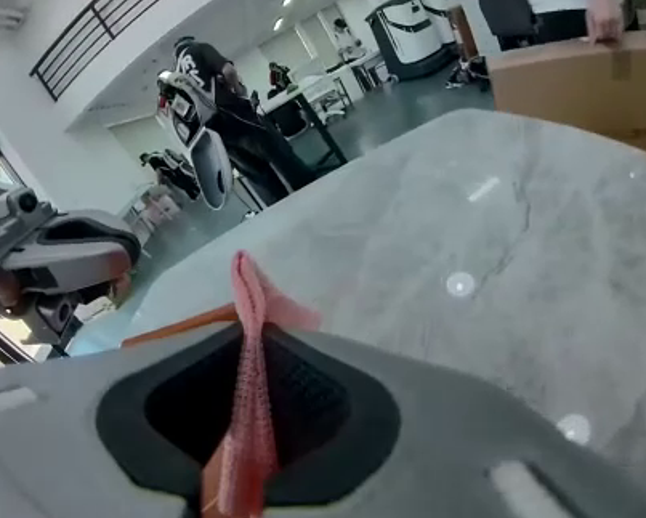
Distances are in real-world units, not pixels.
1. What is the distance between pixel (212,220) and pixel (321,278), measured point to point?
2.62 m.
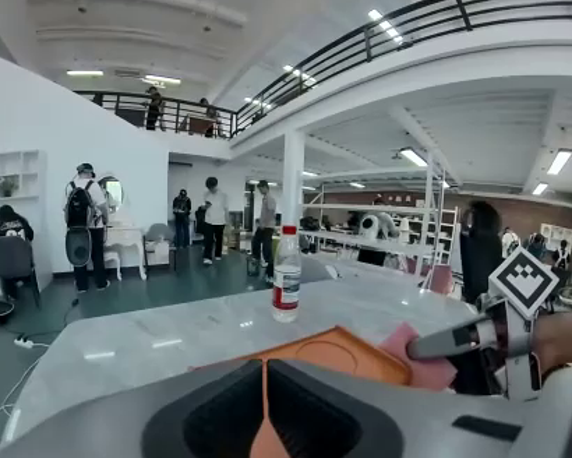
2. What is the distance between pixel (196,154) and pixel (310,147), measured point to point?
2.51 m.
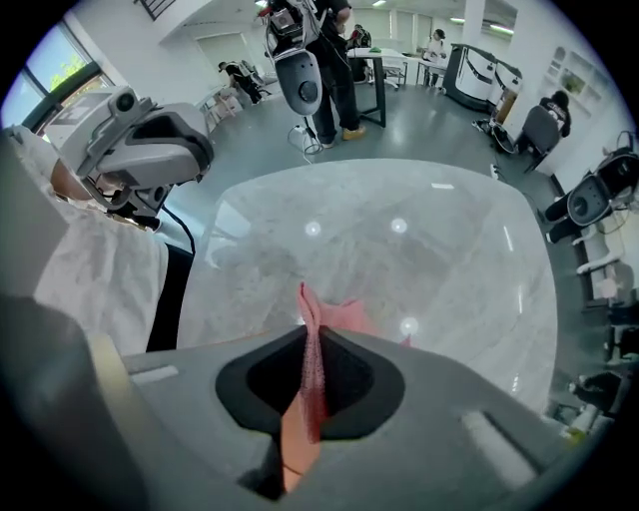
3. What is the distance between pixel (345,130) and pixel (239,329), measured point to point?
1.71 m.
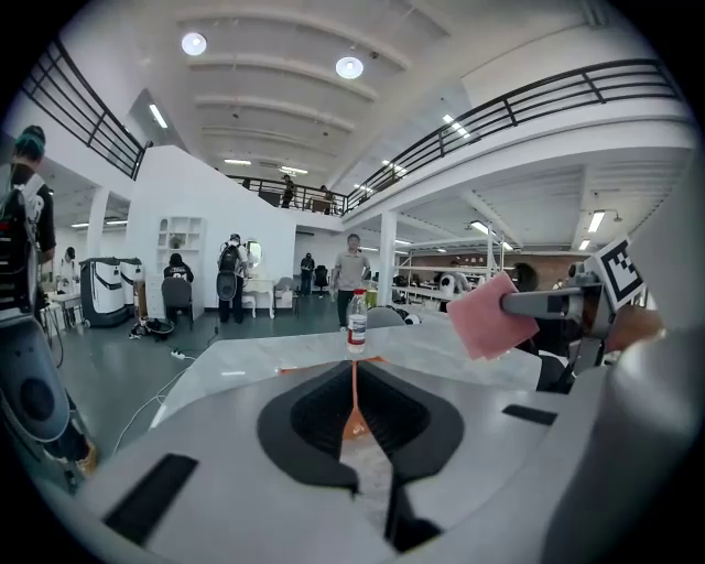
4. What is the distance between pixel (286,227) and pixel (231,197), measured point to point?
1.30 m.
